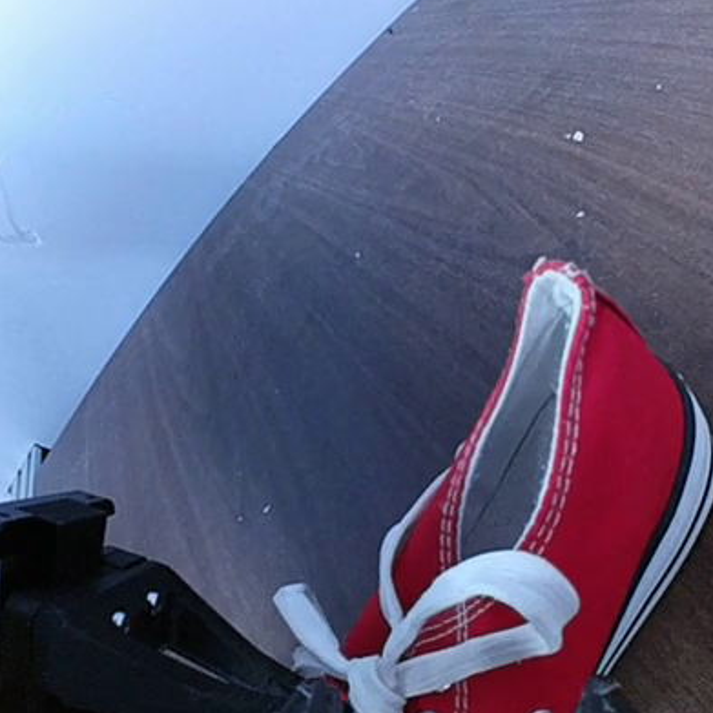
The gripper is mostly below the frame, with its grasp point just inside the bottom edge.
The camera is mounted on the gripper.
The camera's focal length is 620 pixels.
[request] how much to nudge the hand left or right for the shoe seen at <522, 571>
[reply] Something like 0.6 in right.
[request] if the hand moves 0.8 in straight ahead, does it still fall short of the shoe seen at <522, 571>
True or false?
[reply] True.
